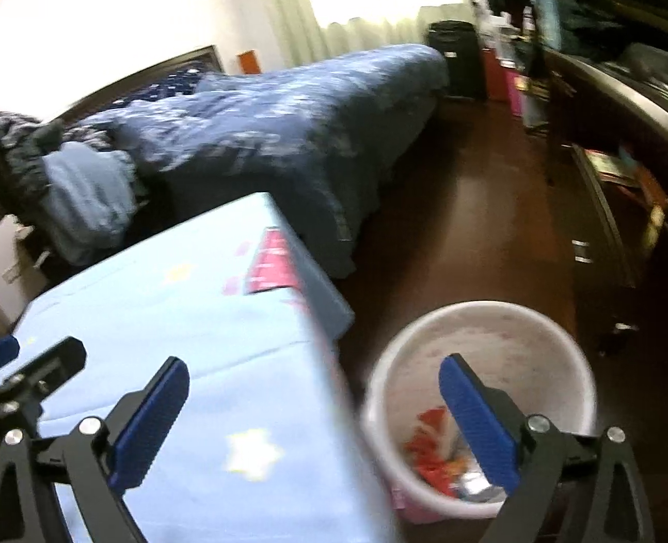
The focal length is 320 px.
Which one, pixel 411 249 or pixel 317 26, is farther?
pixel 317 26

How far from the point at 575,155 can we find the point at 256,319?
0.922 m

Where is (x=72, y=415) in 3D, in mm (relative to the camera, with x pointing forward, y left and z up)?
(213, 261, -147)

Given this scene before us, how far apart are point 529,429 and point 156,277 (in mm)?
411

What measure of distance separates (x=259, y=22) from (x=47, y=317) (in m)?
3.693

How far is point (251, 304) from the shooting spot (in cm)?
28.2

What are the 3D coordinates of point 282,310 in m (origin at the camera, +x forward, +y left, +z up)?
(0.267, 0.044, -0.033)

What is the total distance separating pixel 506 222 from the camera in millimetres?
1061

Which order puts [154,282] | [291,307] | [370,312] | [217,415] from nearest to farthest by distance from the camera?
[217,415]
[291,307]
[154,282]
[370,312]

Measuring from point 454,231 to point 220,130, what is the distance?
2.768 ft

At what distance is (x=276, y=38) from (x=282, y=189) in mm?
3288

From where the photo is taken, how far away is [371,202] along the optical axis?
982mm

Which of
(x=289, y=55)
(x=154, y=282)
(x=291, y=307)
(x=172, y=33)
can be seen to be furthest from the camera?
(x=289, y=55)

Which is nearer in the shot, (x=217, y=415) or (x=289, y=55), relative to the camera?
(x=217, y=415)

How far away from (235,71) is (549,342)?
11.621 feet

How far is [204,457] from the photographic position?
0.572 ft

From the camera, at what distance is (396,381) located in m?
0.308

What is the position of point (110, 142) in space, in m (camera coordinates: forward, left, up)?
(0.814, 0.750, 0.438)

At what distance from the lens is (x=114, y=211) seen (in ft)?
2.431

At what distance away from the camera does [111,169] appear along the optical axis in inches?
29.66

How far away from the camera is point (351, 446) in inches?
6.93

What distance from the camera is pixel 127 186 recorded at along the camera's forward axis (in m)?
0.800
